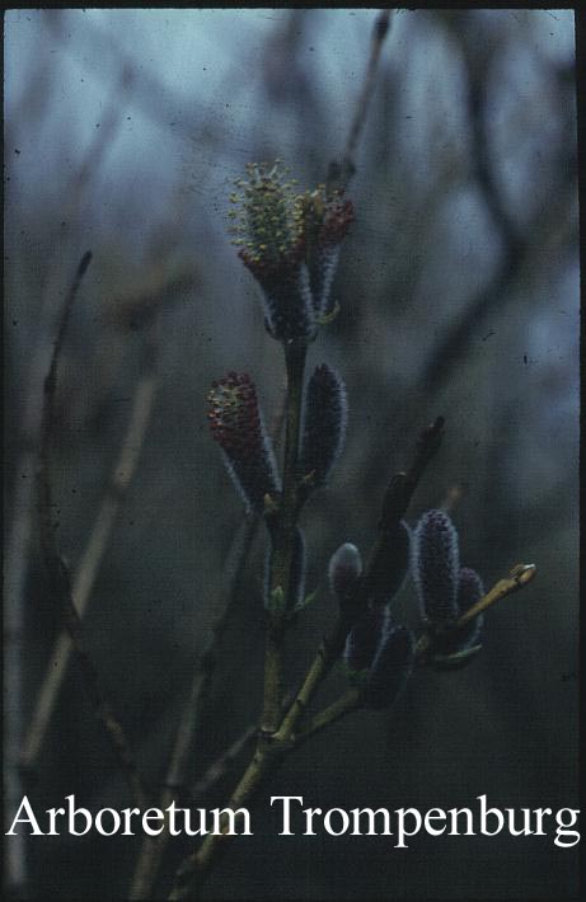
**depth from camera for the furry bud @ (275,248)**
0.313 m

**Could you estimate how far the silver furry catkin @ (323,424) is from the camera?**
0.301 m

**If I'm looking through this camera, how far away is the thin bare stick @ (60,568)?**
0.308 m

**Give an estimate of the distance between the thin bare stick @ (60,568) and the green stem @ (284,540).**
0.052 m

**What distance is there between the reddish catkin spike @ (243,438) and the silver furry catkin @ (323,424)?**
0.018 m

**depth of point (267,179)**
0.325 m

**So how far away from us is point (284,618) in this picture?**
0.296 m

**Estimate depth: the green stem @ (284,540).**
0.295 m

